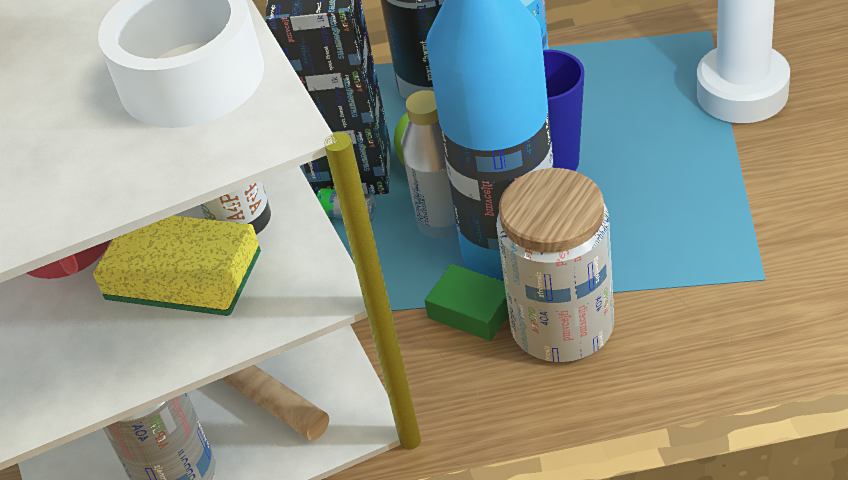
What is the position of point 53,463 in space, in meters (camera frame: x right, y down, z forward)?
(-0.298, 0.180, 1.100)

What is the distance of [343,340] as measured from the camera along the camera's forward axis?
1148 mm

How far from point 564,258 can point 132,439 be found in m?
0.34

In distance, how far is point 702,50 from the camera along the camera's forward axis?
1353mm

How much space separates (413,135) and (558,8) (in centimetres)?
158.3

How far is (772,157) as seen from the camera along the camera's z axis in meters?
1.24

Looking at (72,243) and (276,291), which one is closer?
(72,243)

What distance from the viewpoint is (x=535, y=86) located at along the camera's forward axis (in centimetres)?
104.3

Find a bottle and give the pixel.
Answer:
(427,167)

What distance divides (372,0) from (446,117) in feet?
5.74

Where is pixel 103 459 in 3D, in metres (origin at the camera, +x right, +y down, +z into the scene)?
(-0.257, 0.176, 1.096)

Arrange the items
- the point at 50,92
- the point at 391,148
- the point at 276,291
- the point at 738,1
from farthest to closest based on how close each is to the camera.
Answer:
the point at 391,148 > the point at 738,1 > the point at 276,291 > the point at 50,92

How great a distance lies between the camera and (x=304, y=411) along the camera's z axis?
1069 mm

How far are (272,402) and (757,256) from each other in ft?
1.40

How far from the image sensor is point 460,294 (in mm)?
1140

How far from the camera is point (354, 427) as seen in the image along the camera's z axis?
42.67 inches

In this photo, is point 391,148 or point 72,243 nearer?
point 72,243

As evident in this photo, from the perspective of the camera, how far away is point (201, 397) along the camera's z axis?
112.6cm
